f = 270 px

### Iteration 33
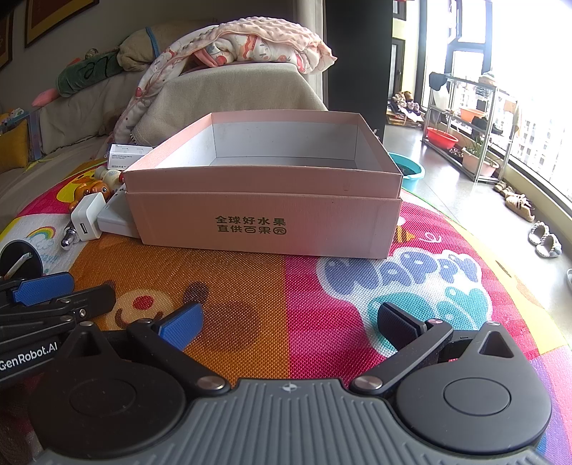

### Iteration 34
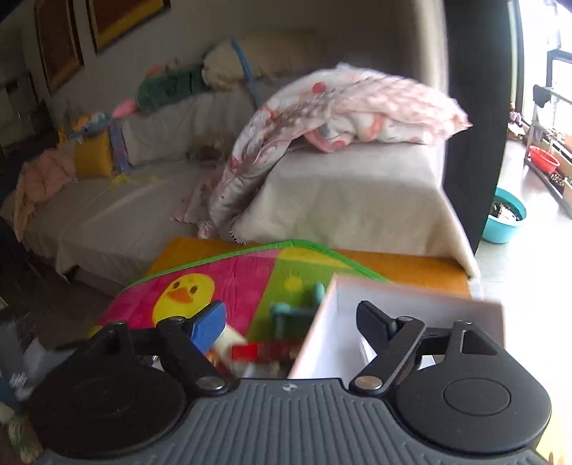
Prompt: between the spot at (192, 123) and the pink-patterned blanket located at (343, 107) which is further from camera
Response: The spot at (192, 123).

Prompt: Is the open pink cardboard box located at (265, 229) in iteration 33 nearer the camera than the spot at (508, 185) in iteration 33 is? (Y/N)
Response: Y.

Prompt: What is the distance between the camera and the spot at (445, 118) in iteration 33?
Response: 219.1 cm.

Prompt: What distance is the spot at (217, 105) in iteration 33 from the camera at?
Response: 41.1 cm.

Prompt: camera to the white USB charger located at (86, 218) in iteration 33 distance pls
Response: 19.3 cm.

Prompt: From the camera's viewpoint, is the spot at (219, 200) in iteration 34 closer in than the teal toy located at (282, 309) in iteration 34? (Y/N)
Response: N.

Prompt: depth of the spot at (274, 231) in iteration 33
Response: 18.2 cm.

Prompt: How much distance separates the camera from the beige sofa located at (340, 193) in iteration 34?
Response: 35.4 cm.

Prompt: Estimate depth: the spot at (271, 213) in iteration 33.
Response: 17.3 cm.

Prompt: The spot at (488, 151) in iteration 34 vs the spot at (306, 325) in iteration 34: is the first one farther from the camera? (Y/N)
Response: Y.

